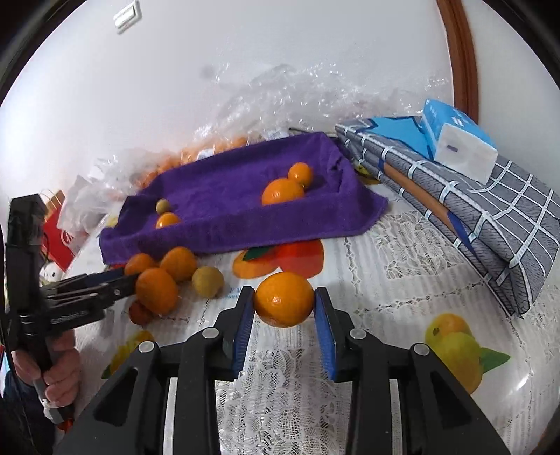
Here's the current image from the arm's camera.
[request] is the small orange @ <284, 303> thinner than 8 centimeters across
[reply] yes
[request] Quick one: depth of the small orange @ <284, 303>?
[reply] 9.8 centimeters
